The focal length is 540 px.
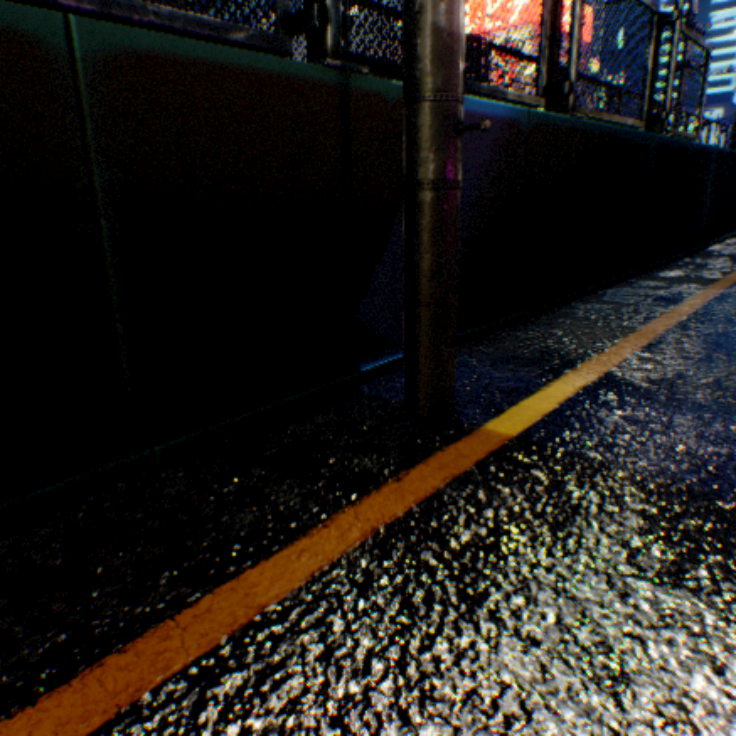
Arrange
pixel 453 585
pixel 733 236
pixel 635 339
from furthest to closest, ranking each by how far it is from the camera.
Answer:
pixel 733 236 > pixel 635 339 > pixel 453 585

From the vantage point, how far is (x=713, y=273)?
5.48 m

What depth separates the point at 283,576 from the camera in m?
1.28

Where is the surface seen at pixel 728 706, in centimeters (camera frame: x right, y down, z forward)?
(62, 58, 96)

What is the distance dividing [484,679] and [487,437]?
104 cm

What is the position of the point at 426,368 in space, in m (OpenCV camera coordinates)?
(0.22, 0.00, 2.05)

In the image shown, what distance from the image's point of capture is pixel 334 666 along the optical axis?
104 centimetres

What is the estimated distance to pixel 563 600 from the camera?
120 centimetres

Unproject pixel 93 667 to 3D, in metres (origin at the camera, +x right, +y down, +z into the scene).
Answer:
(-0.53, 0.58, 1.04)

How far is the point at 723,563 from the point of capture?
1308mm

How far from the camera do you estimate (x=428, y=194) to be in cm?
185

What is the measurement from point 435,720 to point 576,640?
13.5 inches

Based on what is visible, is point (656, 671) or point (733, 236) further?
point (733, 236)

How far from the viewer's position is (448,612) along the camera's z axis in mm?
1168

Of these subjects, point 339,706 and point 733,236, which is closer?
point 339,706

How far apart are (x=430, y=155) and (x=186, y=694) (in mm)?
1641

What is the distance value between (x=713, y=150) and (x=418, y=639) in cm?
855

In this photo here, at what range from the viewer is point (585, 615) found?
45.5 inches

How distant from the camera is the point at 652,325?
11.5 feet

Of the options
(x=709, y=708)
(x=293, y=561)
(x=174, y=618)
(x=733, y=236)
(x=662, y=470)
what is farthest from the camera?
(x=733, y=236)

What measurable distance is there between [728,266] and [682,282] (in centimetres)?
134

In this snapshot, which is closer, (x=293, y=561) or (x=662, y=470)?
(x=293, y=561)

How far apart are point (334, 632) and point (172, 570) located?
447 millimetres
